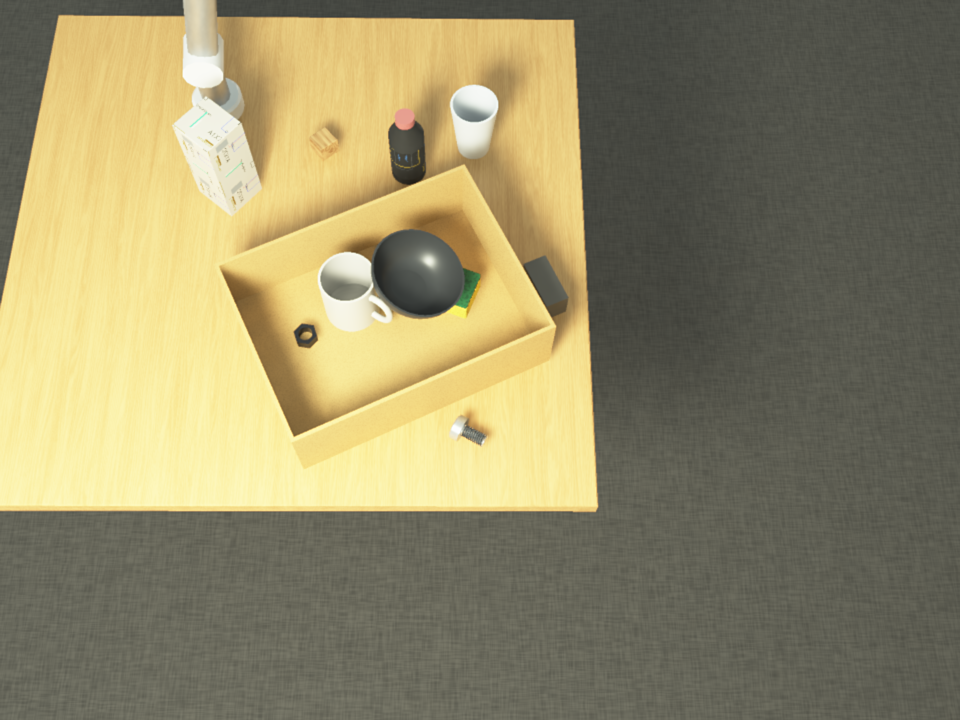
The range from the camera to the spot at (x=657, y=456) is 249 cm.
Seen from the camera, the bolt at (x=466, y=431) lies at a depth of 151 cm.
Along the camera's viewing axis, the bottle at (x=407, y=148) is 161 cm out.
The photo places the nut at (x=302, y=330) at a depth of 158 cm.
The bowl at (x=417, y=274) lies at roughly 157 cm from the camera.
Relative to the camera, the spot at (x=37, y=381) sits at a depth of 156 cm.
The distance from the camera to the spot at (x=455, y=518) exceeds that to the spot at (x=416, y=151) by 79 cm.
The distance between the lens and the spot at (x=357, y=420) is 144 cm.
